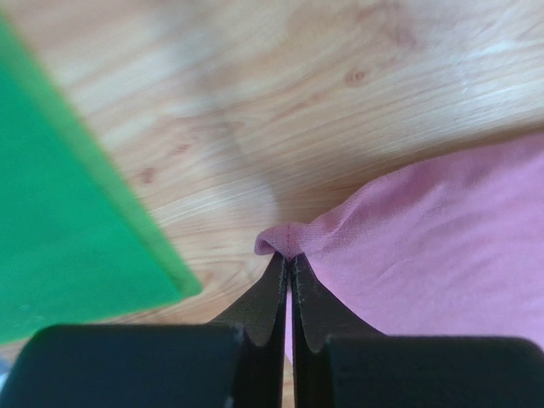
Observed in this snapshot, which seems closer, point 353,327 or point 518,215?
point 353,327

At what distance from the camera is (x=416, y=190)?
0.156 meters

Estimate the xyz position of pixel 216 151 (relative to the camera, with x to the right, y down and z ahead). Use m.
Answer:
(-0.023, -0.022, 0.155)

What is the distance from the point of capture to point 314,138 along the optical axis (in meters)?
0.149

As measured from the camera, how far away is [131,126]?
0.493 feet

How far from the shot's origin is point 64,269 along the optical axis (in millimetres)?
200

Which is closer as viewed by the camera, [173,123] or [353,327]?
[353,327]

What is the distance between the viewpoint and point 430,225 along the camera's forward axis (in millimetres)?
168

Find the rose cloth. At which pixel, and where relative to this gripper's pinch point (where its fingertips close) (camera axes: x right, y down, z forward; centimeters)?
(477, 220), offset (8.8, -1.3, 1.5)

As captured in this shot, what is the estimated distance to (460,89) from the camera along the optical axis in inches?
5.23

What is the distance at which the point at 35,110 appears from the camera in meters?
0.148

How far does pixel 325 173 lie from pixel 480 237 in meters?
0.084

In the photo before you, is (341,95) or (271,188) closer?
(341,95)

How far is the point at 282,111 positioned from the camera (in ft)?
0.469

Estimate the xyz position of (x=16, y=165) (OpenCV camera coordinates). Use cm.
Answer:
(-11.0, -1.7, 16.3)

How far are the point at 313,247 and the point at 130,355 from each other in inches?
5.32

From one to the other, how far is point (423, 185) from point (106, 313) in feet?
0.624
